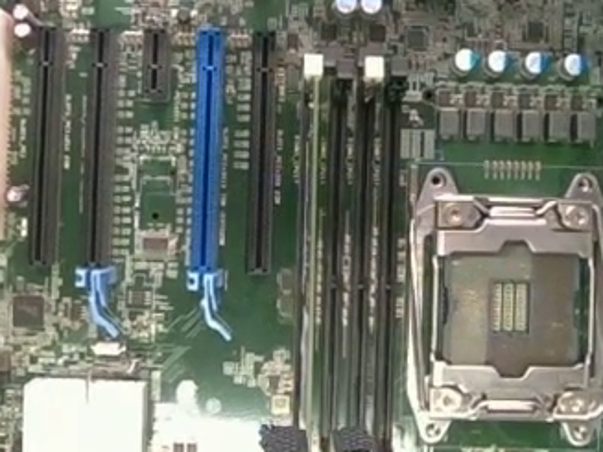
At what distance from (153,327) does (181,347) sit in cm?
1.3

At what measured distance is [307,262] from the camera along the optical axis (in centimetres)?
28.1

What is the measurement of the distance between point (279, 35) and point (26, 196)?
0.378 ft

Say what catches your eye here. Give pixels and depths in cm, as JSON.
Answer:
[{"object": "CPU socket", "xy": [508, 312], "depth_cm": 28.2}]

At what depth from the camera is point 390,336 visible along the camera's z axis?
28.2cm

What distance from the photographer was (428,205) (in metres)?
0.281

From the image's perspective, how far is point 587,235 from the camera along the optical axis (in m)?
0.277

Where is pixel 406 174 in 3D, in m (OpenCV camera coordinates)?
(0.040, -0.020, 0.281)

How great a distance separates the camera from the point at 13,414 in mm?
281

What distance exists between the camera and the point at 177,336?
28.1cm

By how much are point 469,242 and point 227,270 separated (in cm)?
9.2

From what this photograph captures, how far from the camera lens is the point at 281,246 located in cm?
28.1

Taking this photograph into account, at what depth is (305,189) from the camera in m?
0.280

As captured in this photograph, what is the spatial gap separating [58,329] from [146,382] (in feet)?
0.131

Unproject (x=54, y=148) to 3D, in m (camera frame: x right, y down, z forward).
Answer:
(-0.095, -0.030, 0.274)
